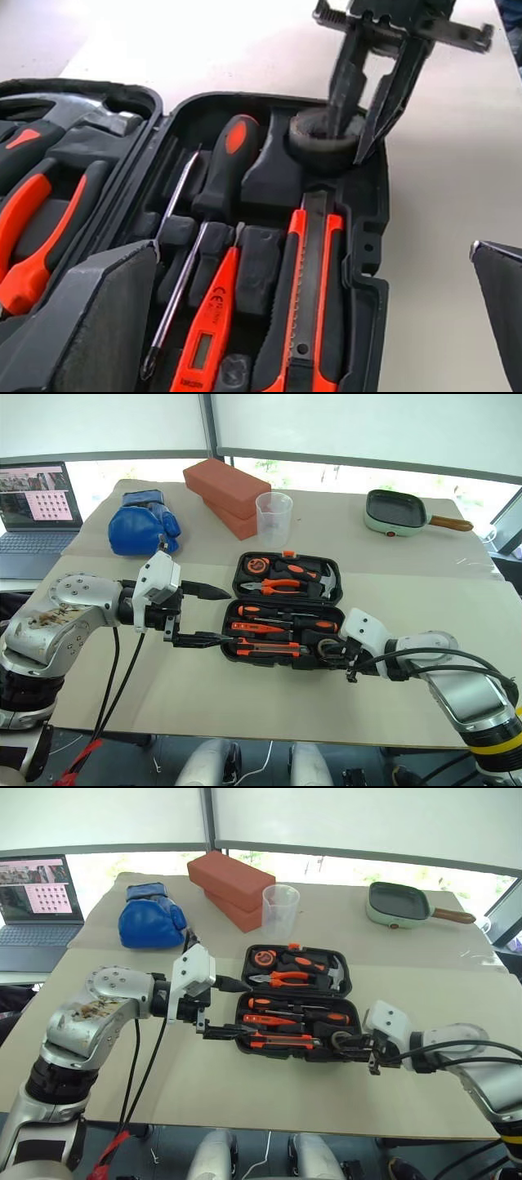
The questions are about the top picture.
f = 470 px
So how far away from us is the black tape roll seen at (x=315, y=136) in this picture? The camera is 28.9 centimeters from the black tape roll seen at (x=315, y=136).
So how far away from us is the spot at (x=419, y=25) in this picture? The camera is 25.7 centimeters from the spot at (x=419, y=25).
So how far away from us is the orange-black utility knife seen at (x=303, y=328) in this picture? The camera is 20.9 centimeters from the orange-black utility knife seen at (x=303, y=328).
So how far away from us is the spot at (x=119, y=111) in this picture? The camera is 35.0 centimeters from the spot at (x=119, y=111).
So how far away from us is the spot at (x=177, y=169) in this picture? The camera is 29.7 centimeters from the spot at (x=177, y=169).
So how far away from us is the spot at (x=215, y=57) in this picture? The camera is 43.2 centimeters from the spot at (x=215, y=57).
